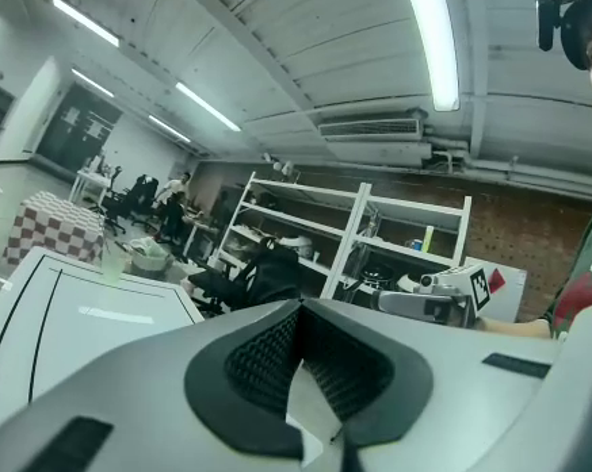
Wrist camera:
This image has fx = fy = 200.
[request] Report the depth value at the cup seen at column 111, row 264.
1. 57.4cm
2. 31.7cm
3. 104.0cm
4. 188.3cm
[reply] 1
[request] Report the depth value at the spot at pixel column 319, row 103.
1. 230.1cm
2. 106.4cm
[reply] 1
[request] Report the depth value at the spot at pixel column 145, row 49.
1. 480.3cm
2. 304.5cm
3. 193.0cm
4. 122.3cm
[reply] 3
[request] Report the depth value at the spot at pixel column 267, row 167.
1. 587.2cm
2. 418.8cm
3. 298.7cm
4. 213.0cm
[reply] 2
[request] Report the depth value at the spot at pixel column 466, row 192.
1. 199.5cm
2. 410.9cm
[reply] 1
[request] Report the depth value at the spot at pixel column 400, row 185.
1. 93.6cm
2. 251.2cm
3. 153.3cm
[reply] 2
